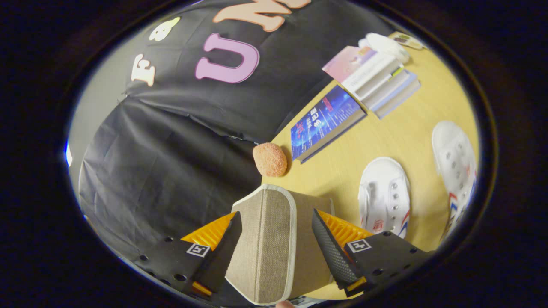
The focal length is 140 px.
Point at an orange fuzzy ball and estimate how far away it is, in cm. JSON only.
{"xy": [269, 159], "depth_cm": 48.6}
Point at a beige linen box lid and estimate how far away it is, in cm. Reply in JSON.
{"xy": [265, 230], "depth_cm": 16.3}
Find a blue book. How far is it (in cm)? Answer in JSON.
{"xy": [327, 122], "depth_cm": 34.7}
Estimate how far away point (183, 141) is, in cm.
70.3
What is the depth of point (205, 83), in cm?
55.2
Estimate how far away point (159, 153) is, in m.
0.595
